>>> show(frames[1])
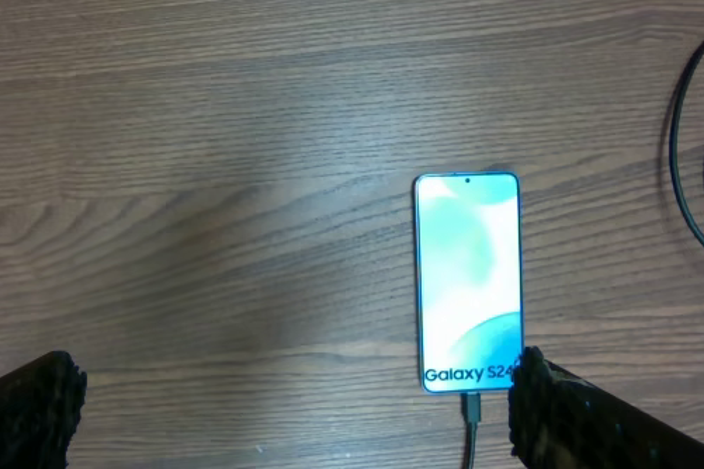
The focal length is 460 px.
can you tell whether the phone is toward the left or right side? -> right
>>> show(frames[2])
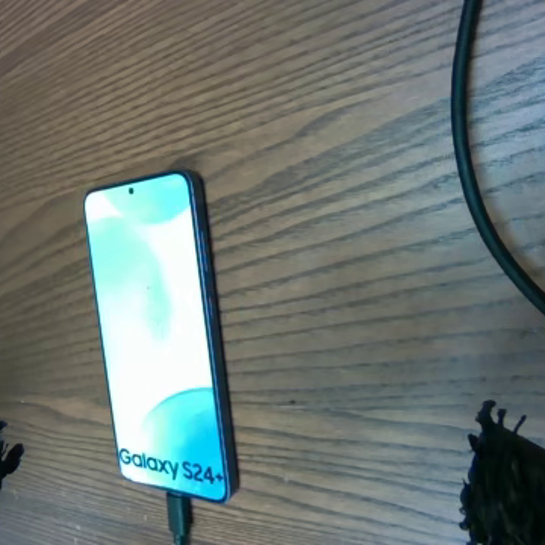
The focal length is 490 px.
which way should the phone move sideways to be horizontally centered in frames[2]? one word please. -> right
